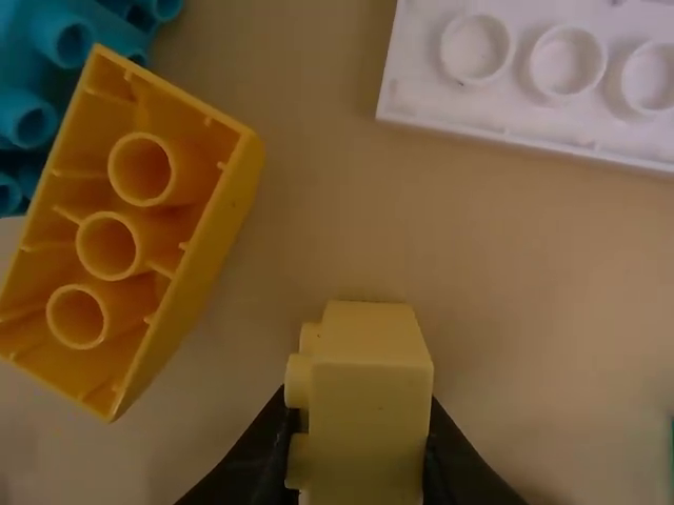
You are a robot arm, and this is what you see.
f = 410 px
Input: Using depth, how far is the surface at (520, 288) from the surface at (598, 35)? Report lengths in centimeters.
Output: 5.1 cm
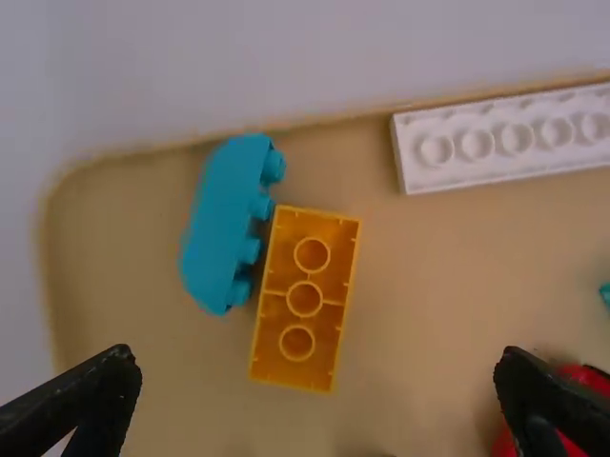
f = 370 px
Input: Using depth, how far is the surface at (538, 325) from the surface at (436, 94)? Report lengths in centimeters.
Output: 10.9 cm
